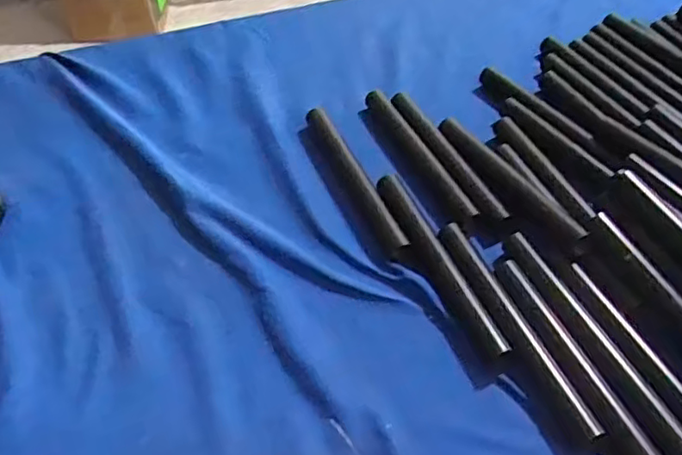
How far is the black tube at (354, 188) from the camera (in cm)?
62.6
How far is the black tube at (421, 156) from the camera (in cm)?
64.8
